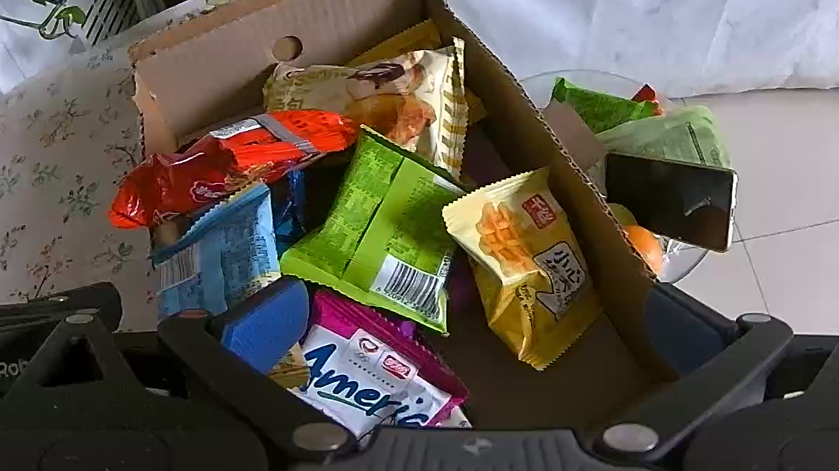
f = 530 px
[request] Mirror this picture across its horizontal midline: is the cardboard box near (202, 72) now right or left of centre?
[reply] left
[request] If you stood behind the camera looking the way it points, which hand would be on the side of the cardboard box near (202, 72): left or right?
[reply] left
